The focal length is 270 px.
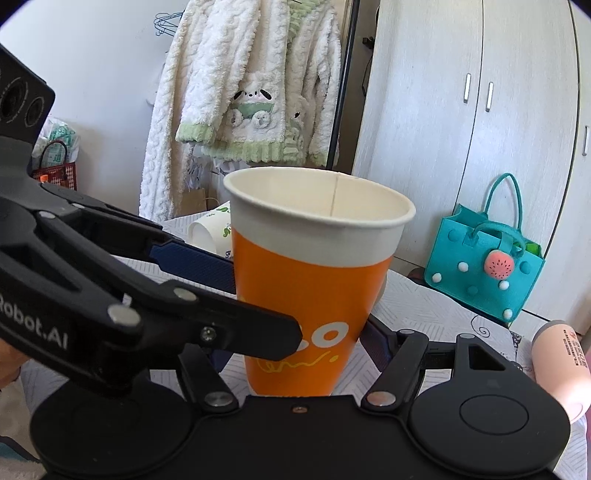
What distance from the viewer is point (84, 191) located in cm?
100.9

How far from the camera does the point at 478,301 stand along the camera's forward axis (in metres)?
0.59

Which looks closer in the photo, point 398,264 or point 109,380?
point 109,380

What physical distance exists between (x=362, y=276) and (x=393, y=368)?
0.03m

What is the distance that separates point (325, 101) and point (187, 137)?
456mm

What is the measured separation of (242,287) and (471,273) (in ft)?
2.15

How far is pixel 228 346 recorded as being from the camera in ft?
0.27

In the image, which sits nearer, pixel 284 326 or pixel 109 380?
pixel 109 380

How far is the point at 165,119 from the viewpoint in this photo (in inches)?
28.33

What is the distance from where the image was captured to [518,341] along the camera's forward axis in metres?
0.25

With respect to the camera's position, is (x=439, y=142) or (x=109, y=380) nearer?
(x=109, y=380)

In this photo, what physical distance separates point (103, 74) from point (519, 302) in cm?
175.4

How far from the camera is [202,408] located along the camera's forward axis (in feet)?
0.17

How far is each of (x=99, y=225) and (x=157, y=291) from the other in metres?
0.08

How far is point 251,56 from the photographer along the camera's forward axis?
547 mm

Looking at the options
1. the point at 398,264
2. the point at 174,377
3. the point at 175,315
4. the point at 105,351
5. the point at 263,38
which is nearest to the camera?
the point at 105,351

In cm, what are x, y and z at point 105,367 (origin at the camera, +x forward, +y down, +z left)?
(4.3, 2.3, 3.9)

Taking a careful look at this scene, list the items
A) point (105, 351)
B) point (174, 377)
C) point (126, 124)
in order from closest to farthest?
point (105, 351) < point (174, 377) < point (126, 124)

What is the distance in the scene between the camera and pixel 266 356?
0.310 feet

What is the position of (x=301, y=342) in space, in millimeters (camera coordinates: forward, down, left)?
(103, 32, -2)

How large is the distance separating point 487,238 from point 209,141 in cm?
68.7

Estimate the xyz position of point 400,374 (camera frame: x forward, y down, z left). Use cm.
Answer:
(6.7, 3.2, -2.8)

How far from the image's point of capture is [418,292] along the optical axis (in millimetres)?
319
